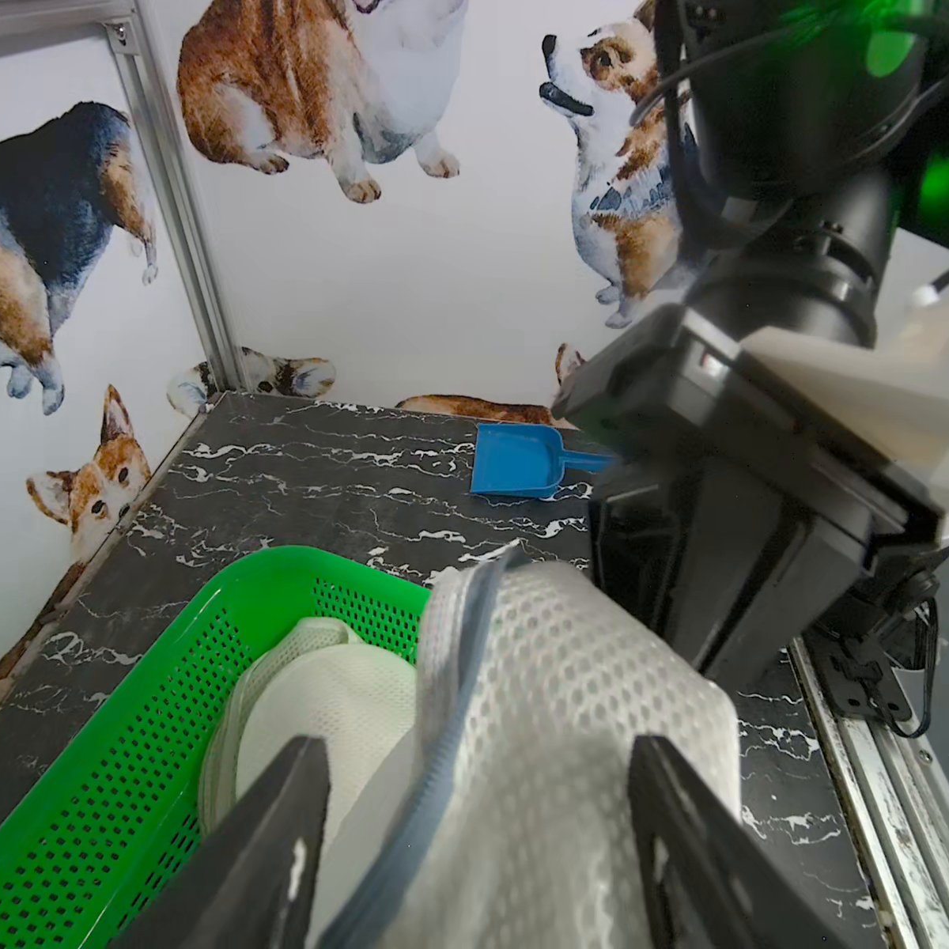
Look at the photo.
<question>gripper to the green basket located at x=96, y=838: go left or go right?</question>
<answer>left</answer>
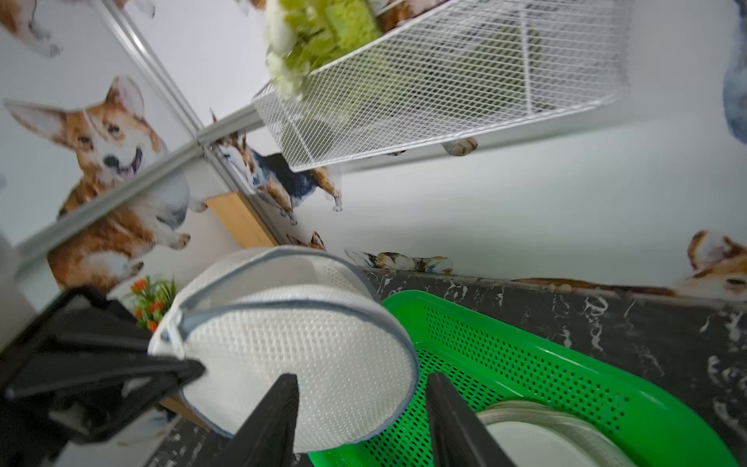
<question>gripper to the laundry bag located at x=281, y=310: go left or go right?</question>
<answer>left</answer>
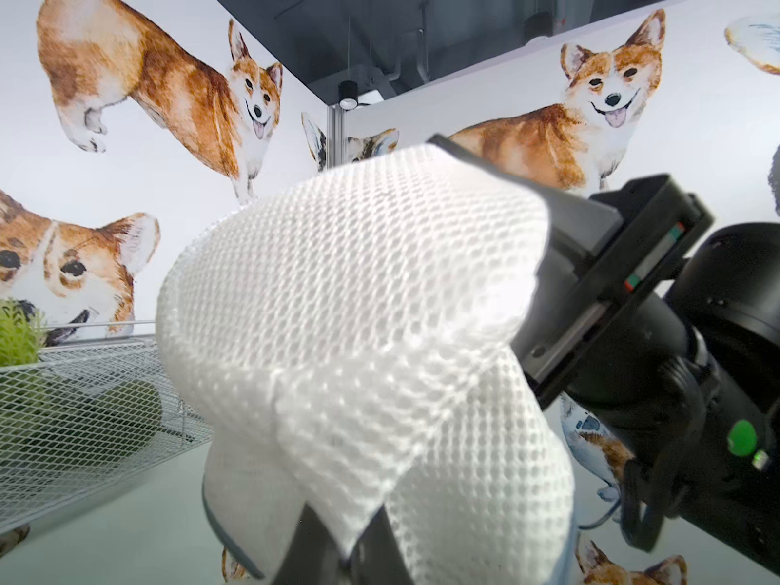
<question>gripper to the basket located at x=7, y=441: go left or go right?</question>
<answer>left</answer>
